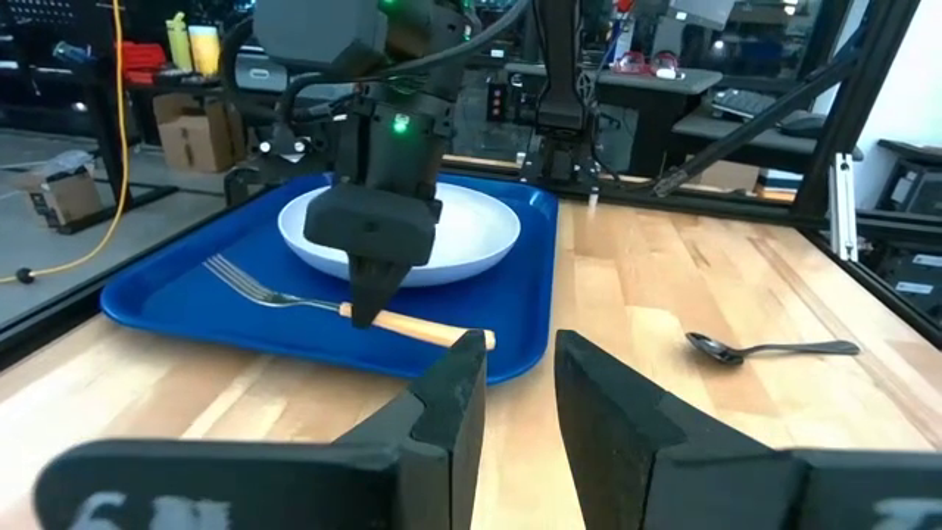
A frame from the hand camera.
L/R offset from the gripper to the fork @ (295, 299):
left 6.6 in
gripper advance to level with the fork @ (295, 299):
11.2 in
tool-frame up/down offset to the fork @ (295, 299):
down 4.4 in
